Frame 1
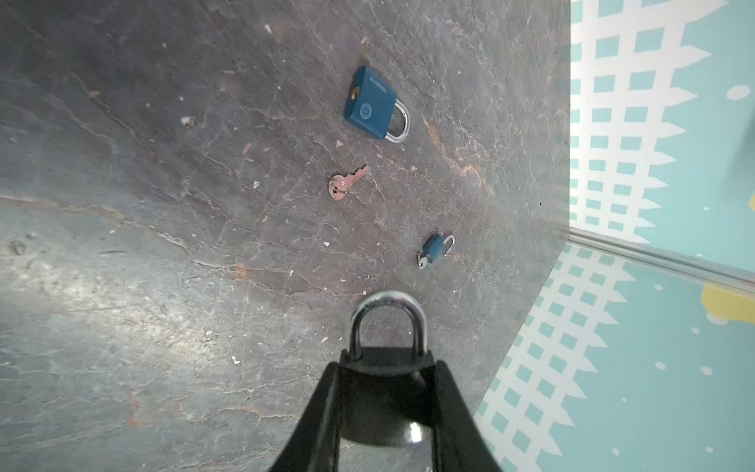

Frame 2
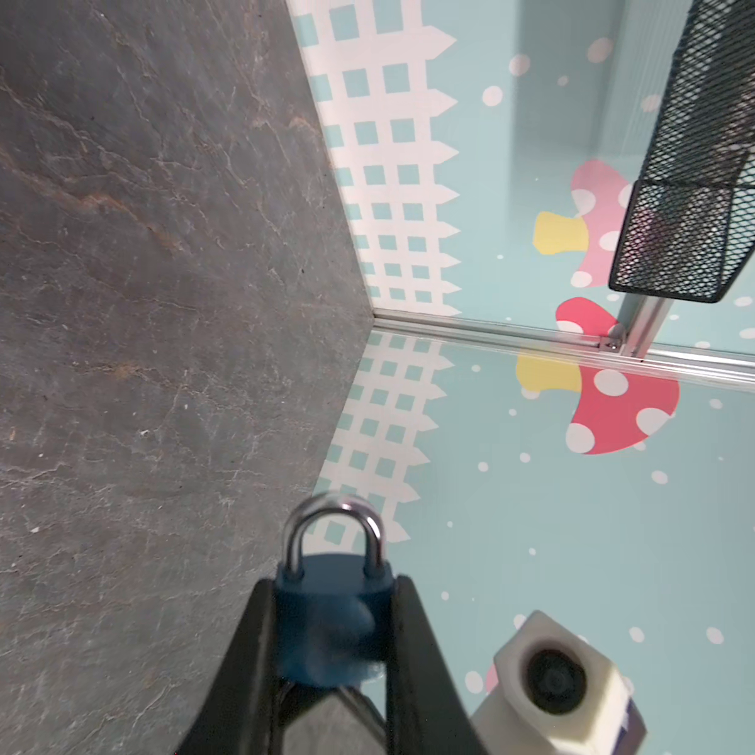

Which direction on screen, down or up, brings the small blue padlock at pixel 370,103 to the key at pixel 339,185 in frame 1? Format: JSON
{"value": "down"}
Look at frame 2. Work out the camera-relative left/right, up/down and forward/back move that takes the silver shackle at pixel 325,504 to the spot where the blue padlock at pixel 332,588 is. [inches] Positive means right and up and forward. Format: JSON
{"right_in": 0.1, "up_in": -0.5, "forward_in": -0.4}
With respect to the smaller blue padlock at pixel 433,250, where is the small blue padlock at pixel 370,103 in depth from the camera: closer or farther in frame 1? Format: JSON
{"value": "closer"}
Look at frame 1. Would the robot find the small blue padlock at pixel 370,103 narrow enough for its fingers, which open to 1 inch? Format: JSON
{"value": false}
